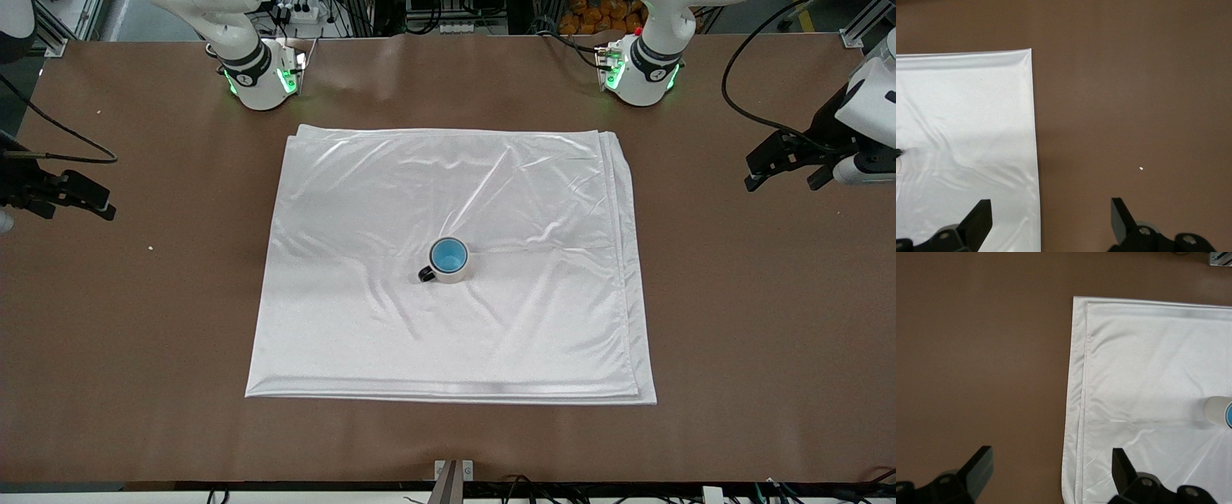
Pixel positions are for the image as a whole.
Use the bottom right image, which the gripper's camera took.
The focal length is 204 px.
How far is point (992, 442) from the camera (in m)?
0.61
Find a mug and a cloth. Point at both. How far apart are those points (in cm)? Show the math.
Mug: at (1216, 411), depth ≈ 56.6 cm
Cloth: at (1148, 357), depth ≈ 60.9 cm
Difference across the image ≈ 23.6 cm
Depth difference = 60.9 - 56.6 = 4.3 cm
Straight-line distance = sqrt(difference across the image^2 + depth difference^2) = sqrt(23.6^2 + 4.3^2) = 24.0 cm
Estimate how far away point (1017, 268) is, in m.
0.59
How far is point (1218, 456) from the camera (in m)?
0.62
